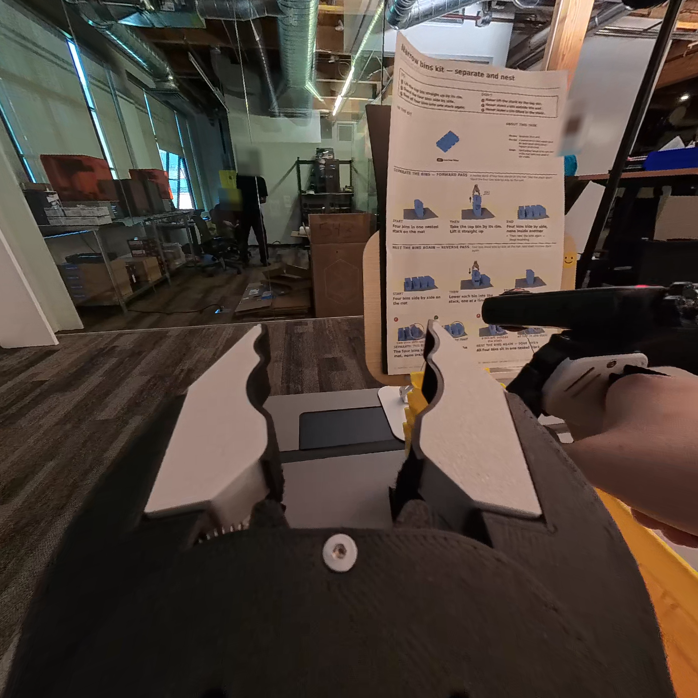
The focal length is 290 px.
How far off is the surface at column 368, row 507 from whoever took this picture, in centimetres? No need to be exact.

40 cm

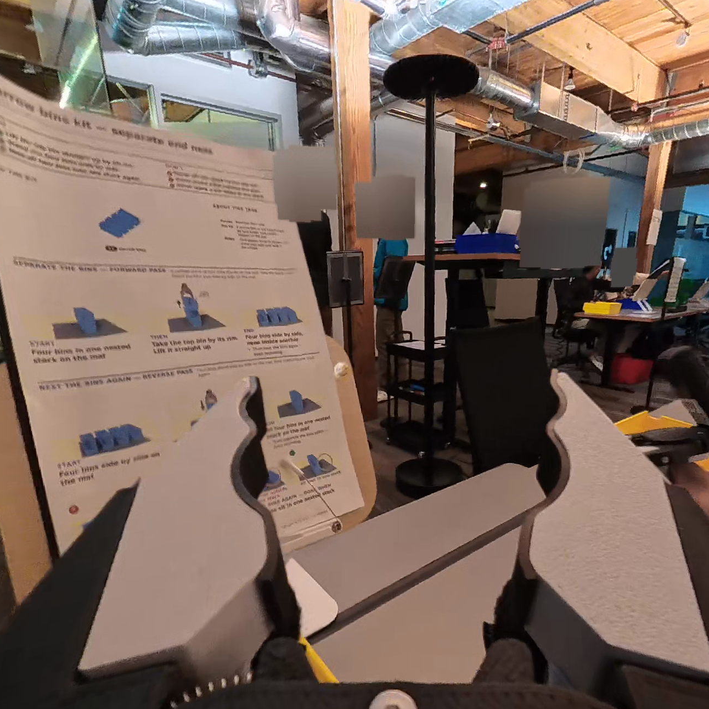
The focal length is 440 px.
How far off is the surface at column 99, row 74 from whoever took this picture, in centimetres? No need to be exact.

251 cm

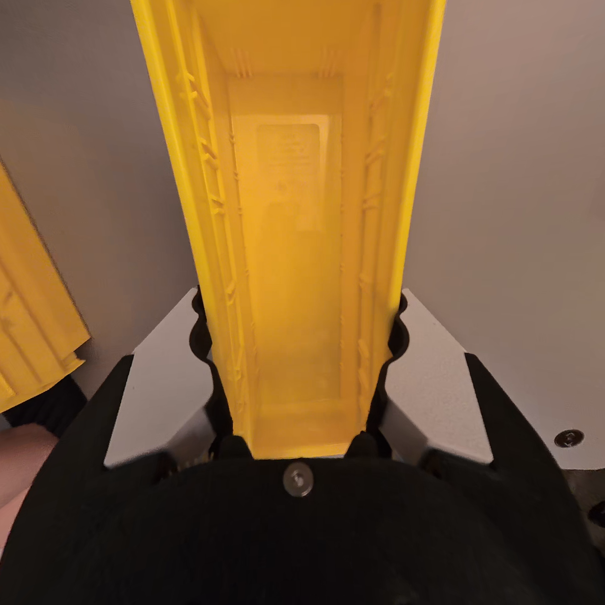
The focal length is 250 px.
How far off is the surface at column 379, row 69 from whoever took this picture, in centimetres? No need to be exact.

12 cm

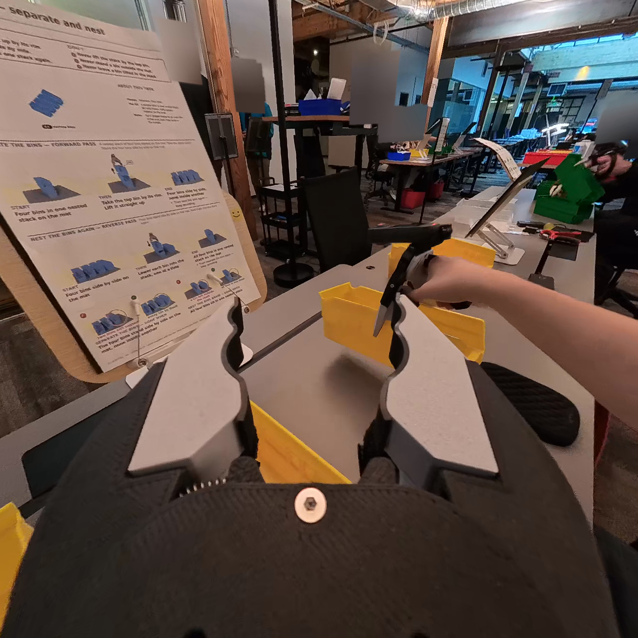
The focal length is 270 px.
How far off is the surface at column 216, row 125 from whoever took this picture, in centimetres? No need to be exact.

216 cm

